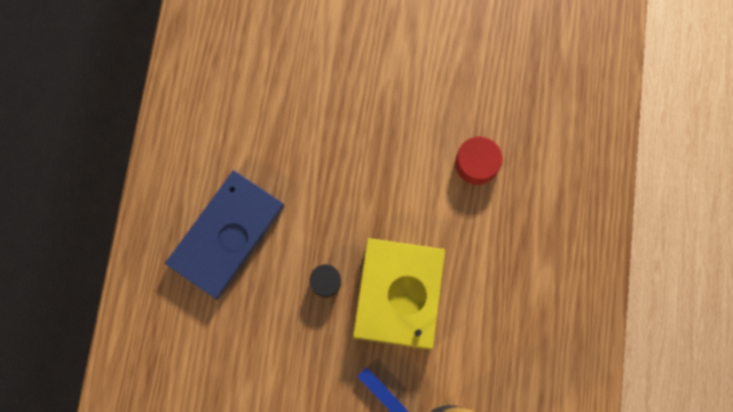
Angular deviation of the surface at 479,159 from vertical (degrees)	90
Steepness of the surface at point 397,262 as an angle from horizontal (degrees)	0
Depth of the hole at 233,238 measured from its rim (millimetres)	3
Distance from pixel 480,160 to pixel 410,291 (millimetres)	143
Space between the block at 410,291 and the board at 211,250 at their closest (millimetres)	88
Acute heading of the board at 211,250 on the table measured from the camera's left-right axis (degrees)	56
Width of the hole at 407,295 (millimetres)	37
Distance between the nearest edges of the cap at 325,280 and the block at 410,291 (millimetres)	19
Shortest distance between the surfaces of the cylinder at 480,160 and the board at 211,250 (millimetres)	173
